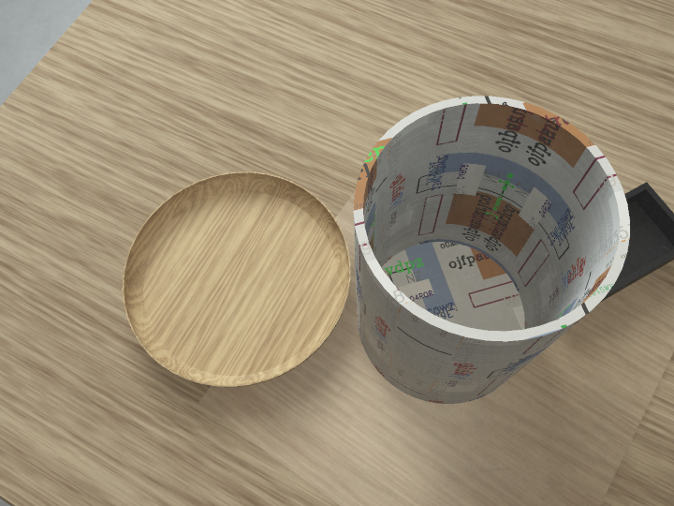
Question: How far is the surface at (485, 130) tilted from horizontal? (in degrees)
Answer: 90

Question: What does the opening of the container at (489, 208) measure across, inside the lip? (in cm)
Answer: 12.0

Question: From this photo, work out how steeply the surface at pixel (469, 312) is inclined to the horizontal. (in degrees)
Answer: 0

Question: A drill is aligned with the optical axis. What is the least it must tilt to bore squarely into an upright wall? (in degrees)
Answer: 67

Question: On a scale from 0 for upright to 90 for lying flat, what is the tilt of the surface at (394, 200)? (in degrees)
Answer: 0

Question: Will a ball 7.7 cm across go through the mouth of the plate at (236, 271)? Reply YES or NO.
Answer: YES

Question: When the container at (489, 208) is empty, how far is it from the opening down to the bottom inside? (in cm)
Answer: 17.5

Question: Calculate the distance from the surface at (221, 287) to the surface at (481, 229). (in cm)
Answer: 20.0

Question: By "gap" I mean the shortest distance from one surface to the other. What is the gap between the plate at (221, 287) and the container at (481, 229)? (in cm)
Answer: 0.8

